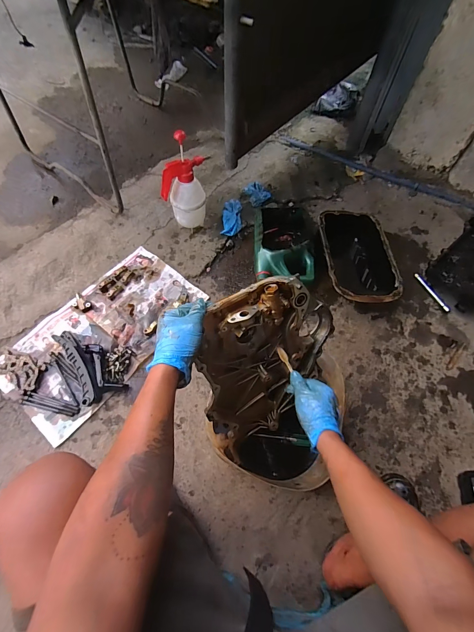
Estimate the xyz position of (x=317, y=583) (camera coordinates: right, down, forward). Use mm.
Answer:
(165, 546, 620)

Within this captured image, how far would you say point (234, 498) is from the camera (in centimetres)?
69.4

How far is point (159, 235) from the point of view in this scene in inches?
42.61

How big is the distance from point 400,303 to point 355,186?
54.6 cm

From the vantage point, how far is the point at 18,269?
975 mm

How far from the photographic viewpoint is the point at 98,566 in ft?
0.789

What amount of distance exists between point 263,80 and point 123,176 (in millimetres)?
628

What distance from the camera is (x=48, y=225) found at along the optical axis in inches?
42.34

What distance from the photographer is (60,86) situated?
1476 millimetres

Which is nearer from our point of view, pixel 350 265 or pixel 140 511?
pixel 140 511

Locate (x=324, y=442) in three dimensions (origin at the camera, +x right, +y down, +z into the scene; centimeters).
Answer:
(13.7, 19.8, 47.5)

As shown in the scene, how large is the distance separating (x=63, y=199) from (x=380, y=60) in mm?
1264

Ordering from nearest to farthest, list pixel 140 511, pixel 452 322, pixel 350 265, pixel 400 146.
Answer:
pixel 140 511 < pixel 452 322 < pixel 350 265 < pixel 400 146

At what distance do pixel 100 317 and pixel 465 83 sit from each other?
1.363 m

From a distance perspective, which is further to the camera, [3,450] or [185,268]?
[185,268]

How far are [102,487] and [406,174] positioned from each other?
1.397 metres

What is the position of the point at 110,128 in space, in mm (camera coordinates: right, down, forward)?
(-571, -850, 1372)

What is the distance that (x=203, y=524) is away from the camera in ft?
2.178

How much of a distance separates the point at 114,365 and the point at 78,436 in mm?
194

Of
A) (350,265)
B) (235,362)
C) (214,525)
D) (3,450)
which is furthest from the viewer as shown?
(350,265)

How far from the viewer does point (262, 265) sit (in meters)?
0.916

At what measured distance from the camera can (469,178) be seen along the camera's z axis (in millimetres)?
1110

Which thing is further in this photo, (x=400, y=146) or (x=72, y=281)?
(x=400, y=146)
